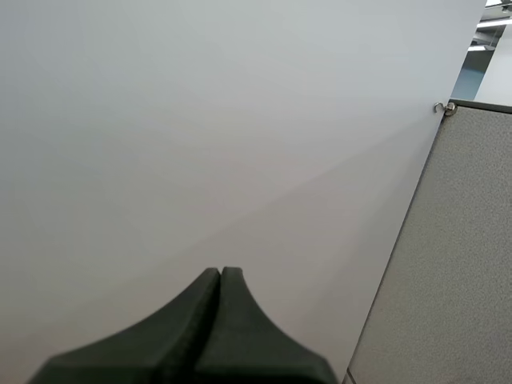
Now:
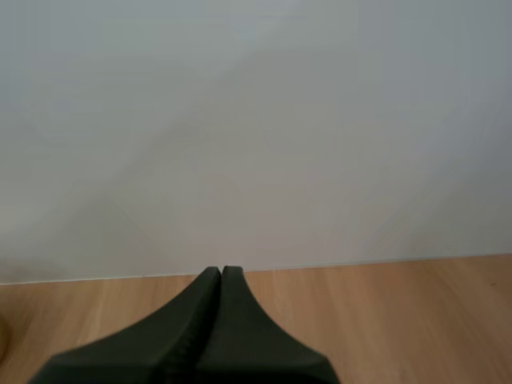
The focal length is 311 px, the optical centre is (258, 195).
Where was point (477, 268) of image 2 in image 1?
out of view
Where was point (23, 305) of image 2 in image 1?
out of view
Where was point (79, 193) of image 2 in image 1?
[18, 335]
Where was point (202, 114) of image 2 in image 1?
[130, 291]
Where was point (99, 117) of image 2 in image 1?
[56, 287]
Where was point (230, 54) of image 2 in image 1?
[154, 262]
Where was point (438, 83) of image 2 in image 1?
[276, 284]
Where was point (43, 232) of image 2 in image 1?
out of view
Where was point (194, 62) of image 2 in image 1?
[131, 264]
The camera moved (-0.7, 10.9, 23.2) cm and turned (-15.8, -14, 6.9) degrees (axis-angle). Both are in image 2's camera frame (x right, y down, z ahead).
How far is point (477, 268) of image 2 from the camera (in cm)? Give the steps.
Match in image 1: out of view, so can't triangulate
Estimated depth: about 47.6 cm
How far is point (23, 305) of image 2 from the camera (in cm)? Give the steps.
Match in image 1: out of view, so can't triangulate
Estimated depth: about 46.5 cm
